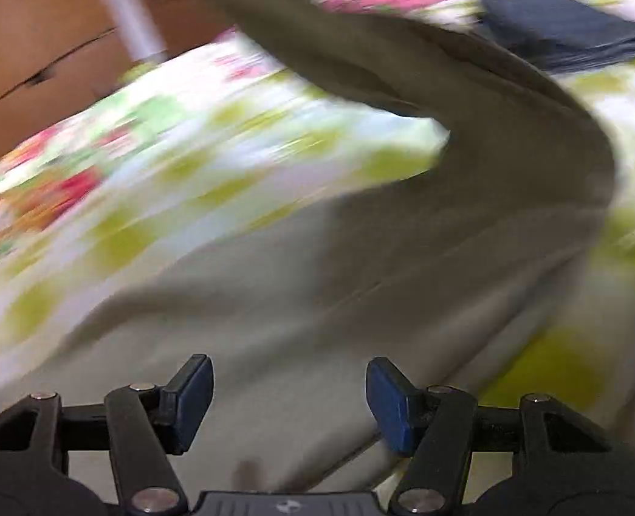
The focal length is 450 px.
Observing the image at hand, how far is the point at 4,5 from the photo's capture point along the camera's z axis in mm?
1545

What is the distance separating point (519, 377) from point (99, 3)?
2455 mm

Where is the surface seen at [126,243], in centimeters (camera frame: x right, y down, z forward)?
(-18.1, -1.4, 40.3)

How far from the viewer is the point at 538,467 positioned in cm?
6.4

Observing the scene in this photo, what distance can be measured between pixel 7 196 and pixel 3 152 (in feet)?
5.06

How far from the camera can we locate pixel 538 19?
469 millimetres

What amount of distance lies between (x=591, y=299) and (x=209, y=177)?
0.39 m

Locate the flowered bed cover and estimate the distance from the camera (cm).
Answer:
(163, 179), 52.4 cm

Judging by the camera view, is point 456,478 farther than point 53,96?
No

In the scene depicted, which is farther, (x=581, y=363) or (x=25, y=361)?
(x=25, y=361)

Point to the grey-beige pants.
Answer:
[345,264]

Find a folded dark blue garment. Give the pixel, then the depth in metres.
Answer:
(570,27), 0.449 metres

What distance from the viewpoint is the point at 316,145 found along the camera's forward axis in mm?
455

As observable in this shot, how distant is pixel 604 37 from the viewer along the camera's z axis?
41.7 cm

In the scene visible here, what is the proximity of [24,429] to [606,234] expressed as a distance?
27.5 centimetres

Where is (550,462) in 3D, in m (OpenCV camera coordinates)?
(0.041, 0.035, 0.065)

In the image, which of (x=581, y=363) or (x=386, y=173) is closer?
(x=581, y=363)

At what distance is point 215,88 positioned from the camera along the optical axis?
76.2cm

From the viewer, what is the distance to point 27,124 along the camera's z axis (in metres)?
1.86

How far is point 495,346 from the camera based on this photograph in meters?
0.19
